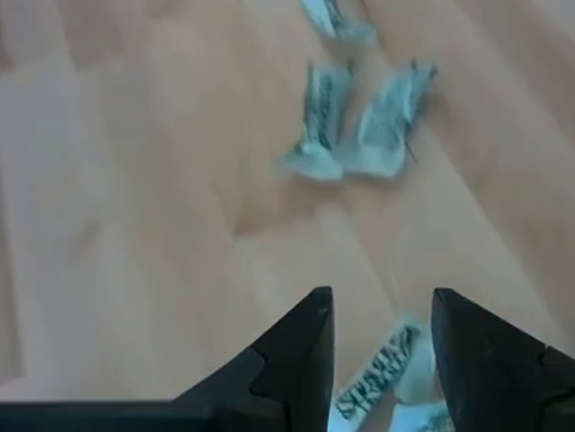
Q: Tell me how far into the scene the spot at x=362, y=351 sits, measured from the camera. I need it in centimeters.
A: 15.0
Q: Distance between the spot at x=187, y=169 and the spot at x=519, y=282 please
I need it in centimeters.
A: 13.7
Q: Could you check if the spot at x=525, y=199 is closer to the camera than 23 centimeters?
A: yes
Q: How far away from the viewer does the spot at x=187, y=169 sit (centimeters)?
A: 19.8
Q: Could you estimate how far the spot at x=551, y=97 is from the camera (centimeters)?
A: 17.4
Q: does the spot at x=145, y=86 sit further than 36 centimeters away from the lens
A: no
